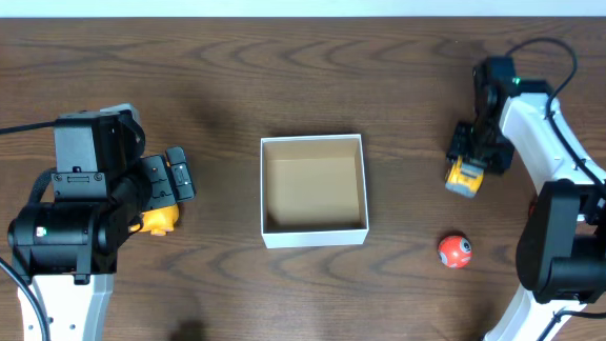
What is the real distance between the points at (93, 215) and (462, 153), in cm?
61.2
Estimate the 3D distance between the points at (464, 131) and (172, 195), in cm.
51.3
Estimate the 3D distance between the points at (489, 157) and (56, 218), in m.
0.66
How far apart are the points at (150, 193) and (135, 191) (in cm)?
5.5
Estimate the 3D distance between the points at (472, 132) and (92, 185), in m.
0.58
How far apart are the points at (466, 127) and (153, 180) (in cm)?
53.5
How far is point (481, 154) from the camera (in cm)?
79.1
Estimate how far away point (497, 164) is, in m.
0.80
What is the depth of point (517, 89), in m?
0.64
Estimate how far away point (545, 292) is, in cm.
51.2
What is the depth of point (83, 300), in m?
0.40
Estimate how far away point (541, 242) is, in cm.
49.7
